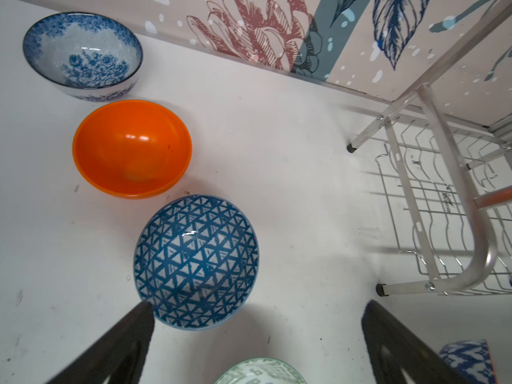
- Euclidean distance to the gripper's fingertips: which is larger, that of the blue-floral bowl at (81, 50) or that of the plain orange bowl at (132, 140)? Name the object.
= blue-floral bowl
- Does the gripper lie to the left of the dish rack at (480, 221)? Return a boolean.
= True
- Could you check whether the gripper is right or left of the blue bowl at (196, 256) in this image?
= right
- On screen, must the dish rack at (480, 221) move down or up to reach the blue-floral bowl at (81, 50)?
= up
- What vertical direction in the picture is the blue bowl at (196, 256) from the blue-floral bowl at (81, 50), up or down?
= down
